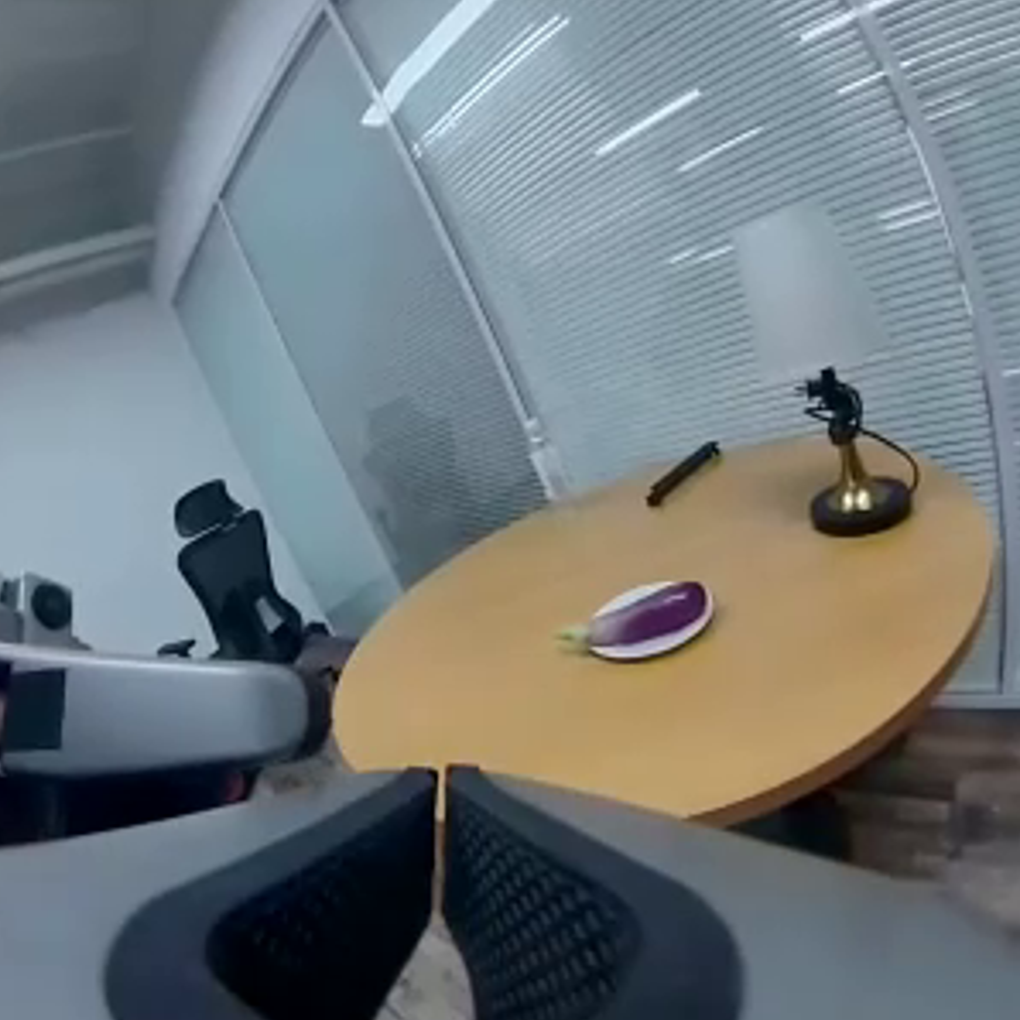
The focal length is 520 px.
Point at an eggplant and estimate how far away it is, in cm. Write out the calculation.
Pixel: (655, 614)
Edges: (577, 646), (707, 594)
Size in pixels = sqrt((707 - 577)^2 + (646 - 594)^2) = 140 px
Real size: about 15.9 cm
Depth = focal length * real size / size in pixels = 520 * 15.9 / 140 = 59.1 cm
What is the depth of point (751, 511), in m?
0.736
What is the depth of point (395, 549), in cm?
225.1
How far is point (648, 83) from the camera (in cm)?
82.9
